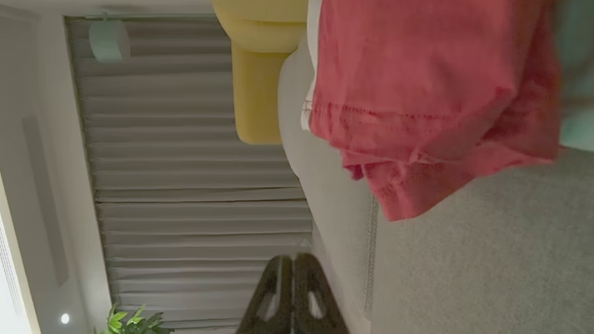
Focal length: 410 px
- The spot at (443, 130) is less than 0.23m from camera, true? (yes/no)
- yes
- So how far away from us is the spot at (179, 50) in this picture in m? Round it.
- The spot at (179, 50) sits about 3.6m away.
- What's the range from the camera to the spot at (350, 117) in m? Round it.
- It's 0.2m away.
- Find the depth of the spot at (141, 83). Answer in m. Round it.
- Estimated at 3.6m.
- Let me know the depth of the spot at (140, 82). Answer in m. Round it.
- The depth is 3.6m.
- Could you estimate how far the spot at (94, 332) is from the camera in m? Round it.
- Looks like 3.9m.
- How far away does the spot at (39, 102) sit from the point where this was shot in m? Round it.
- I'd estimate 3.5m.
